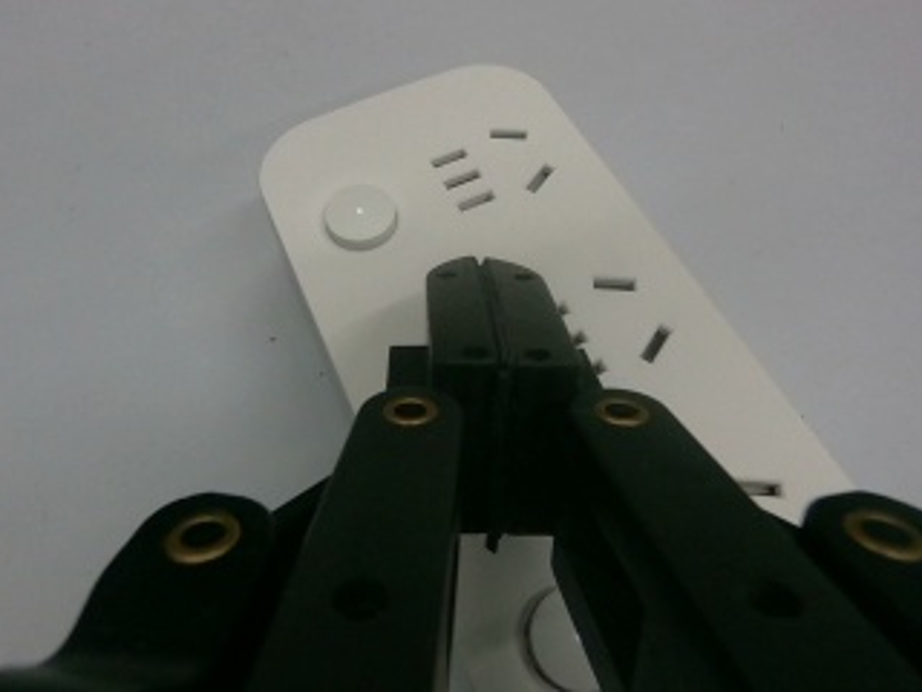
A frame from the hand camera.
width check, the round button at <358, 211> vs 3 cm: is it wider
Answer yes or no.
No
Any idea how far the round button at <358, 211> is from the power strip at <445, 171>? Use centimetres. Round it. Leave out the unit.
2
